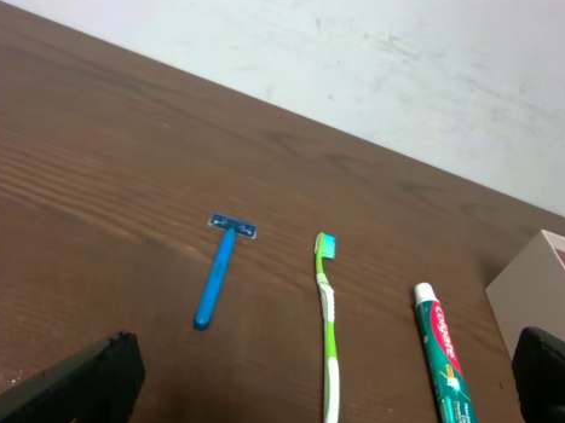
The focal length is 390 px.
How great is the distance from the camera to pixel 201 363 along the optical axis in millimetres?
257

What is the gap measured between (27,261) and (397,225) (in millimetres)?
353

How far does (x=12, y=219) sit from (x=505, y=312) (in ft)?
1.412

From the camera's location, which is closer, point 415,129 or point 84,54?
point 84,54

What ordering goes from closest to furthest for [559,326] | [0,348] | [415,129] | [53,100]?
[0,348] < [559,326] < [53,100] < [415,129]

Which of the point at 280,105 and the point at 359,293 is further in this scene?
the point at 280,105

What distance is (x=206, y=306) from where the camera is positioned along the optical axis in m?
0.278

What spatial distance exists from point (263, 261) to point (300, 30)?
13.72 inches

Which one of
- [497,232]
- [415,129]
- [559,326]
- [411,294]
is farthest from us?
[415,129]

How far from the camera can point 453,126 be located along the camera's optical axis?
578 mm

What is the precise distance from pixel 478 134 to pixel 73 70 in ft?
1.849

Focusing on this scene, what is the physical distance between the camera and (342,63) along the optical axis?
0.549 metres

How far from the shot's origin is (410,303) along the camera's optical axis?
0.357 meters

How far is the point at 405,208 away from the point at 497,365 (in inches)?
8.55

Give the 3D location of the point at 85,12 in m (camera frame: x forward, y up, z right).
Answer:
(0.565, 0.275, -0.271)

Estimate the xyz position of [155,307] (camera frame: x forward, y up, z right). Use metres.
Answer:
(0.279, -0.066, -0.087)

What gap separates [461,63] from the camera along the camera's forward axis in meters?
0.524

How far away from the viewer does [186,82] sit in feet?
1.871

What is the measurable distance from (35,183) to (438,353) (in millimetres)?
352

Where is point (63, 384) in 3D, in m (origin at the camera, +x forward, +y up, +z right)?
(0.075, -0.032, -0.040)

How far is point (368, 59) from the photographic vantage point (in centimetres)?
54.0

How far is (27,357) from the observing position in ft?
0.761

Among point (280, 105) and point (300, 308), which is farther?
point (280, 105)
